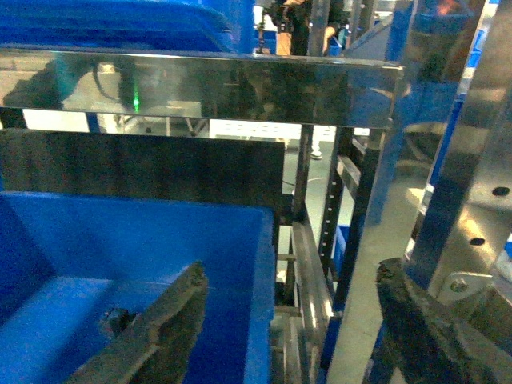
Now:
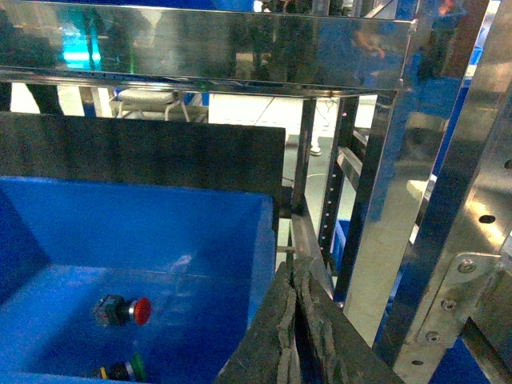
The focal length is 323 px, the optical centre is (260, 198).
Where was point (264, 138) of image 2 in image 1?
[264, 153]
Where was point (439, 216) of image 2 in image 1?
[432, 236]
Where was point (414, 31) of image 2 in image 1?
[401, 76]
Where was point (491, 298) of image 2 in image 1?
[484, 315]
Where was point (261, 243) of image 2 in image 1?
[261, 259]
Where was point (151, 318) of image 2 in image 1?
hidden
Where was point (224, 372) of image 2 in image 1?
on the gripper
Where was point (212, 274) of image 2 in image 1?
[214, 285]
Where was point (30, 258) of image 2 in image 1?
[35, 270]
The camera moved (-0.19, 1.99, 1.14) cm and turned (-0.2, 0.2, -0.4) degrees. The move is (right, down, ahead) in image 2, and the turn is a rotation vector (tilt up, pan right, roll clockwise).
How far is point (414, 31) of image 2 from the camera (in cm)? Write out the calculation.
Same point in image 1: (401, 76)
Lens distortion: small
Without the rotation = (401, 76) rotated by (0.2, -0.2, 0.4) degrees = (401, 76)
Parallax in y = 76 - 31 = 45 px
Pixels from centre = 76 - 198 = -122 px
Depth = (focal length · move down - pixels from centre · move ahead) / parallax = (323 · 1.99 - (-122) · 1.14) / 45 = (642.77 - (-139.08)) / 45 = 781.85 / 45 = 17.4 cm
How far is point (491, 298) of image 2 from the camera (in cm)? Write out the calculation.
Same point in image 1: (484, 315)
Lens distortion: small
Without the rotation = (484, 315) rotated by (0.2, -0.2, 0.4) degrees = (481, 315)
Parallax in y = 315 - 298 = 17 px
Pixels from centre = 315 - 198 = 117 px
Depth = (focal length · move down - pixels from centre · move ahead) / parallax = (323 · 1.99 - 117 · 1.14) / 17 = (642.77 - 133.38) / 17 = 509.39 / 17 = 30.0 cm
